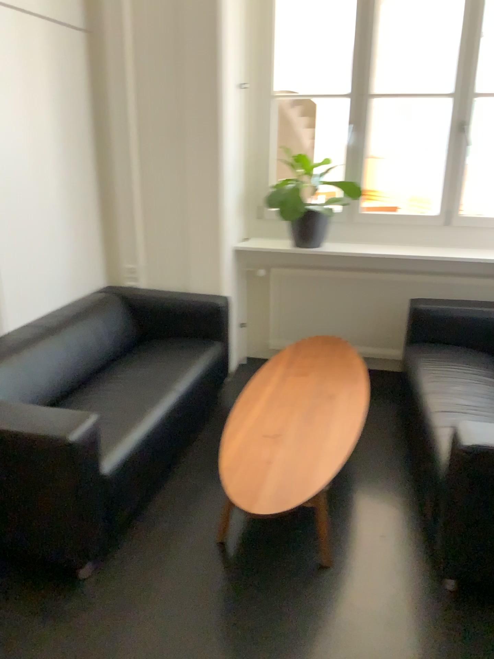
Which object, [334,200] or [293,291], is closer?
[334,200]

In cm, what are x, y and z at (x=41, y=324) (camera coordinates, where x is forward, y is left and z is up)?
(281, 105, -1)

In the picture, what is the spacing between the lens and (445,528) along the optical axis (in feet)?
6.86

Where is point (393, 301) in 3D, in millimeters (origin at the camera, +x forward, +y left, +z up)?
(3648, -980, 140)

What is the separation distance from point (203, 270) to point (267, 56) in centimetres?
143

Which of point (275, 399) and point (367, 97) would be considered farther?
point (367, 97)

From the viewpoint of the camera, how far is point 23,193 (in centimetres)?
266

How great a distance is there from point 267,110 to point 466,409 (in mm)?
2327

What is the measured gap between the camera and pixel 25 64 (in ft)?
8.54

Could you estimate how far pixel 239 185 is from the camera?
11.6ft

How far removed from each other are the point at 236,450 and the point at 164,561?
51cm

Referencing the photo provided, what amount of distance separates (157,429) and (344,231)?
1979 mm

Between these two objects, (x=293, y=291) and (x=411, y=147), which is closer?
(x=411, y=147)

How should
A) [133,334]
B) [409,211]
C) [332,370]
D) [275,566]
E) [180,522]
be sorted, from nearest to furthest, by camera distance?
[275,566], [180,522], [332,370], [133,334], [409,211]

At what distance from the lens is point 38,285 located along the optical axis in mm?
2867

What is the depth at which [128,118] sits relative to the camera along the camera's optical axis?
3.34 metres

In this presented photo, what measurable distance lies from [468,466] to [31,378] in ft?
6.05

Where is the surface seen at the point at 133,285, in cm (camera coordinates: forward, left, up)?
(368, 75, 24)

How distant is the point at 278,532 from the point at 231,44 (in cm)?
258

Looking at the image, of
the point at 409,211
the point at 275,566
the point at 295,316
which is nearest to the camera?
the point at 275,566

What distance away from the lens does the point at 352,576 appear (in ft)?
6.78

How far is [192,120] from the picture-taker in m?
3.27

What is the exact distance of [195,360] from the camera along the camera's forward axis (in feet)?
9.72
